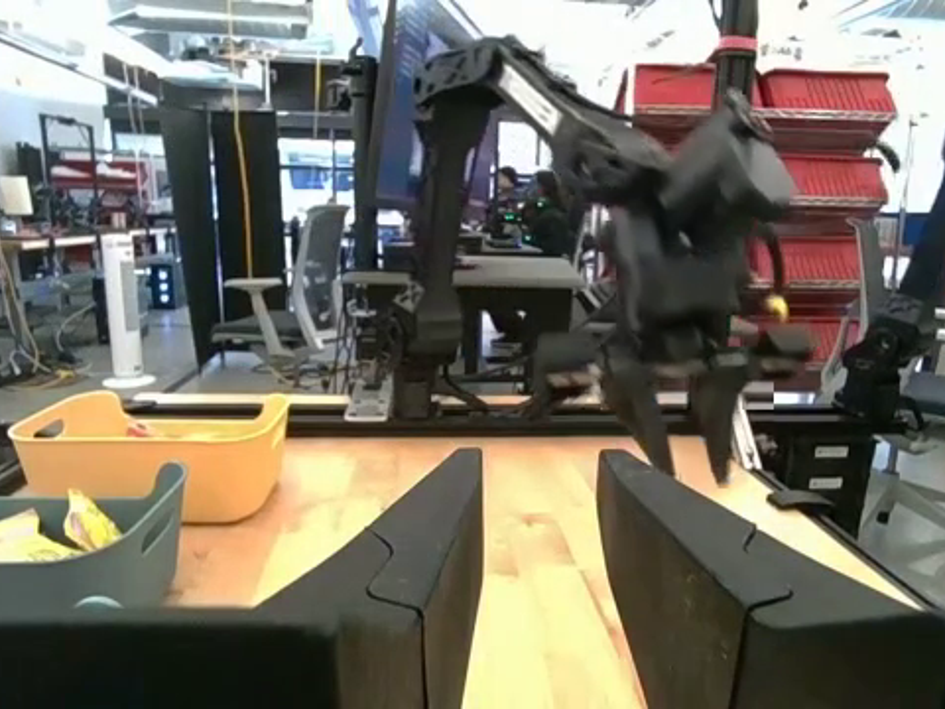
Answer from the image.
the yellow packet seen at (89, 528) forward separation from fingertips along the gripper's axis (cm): 25.0
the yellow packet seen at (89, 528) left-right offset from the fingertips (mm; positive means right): -274
